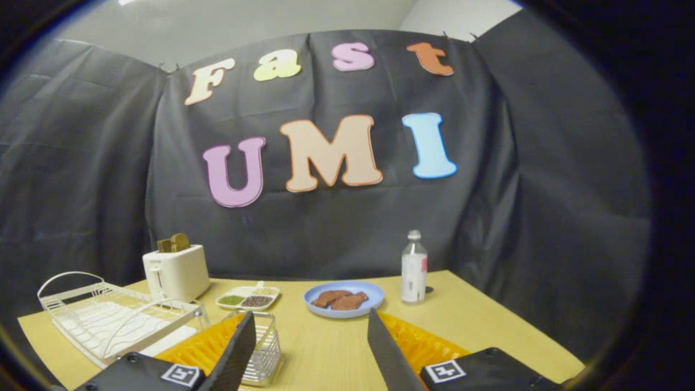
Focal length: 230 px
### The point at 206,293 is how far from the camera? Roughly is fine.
Approximately 55 centimetres.

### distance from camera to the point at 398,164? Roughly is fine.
It's about 85 centimetres away.

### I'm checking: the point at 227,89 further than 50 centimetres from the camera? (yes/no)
yes

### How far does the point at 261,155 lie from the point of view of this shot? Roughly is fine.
About 89 centimetres from the camera.

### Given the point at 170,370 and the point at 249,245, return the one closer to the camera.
The point at 170,370 sits closer.

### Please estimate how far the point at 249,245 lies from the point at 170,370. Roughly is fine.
Estimated: 88 centimetres.

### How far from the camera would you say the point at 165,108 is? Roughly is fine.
Maybe 93 centimetres.

